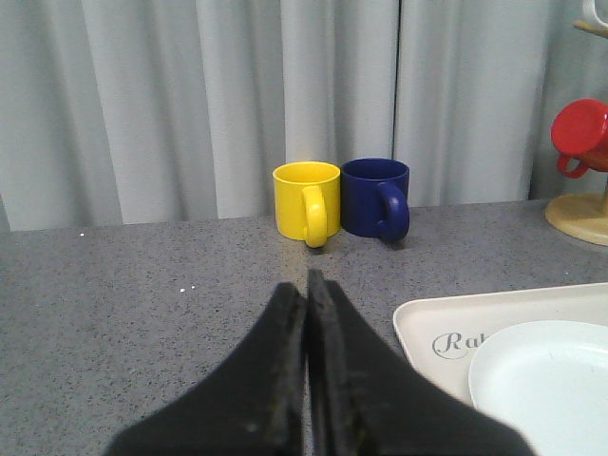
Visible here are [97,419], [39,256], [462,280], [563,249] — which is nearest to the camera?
[97,419]

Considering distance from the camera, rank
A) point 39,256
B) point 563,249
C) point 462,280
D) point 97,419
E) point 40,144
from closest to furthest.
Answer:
point 97,419, point 462,280, point 563,249, point 39,256, point 40,144

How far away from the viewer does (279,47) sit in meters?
0.610

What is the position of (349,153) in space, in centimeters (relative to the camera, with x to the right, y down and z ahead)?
(6.3, -7.6, 66.4)

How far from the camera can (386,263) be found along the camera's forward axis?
54.2cm

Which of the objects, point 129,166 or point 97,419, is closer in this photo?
point 97,419

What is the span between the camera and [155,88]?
618 mm

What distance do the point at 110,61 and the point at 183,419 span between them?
610 millimetres

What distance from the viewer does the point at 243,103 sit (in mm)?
624

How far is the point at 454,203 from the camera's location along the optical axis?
2.291ft

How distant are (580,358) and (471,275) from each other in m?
0.143

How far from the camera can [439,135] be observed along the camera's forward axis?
659mm

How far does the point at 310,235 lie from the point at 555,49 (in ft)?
1.314

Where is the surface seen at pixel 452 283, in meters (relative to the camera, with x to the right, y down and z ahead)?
(0.158, 0.082, 0.499)

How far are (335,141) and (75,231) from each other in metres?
0.388

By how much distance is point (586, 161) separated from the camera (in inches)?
20.82

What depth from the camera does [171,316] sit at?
0.466 m

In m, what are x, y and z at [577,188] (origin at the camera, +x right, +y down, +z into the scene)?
(0.403, -0.027, 0.695)

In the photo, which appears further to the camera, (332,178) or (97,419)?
(332,178)

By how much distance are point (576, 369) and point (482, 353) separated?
77mm

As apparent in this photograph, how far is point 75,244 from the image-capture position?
62.2cm

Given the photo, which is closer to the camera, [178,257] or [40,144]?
[178,257]

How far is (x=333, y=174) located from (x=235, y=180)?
0.477 ft
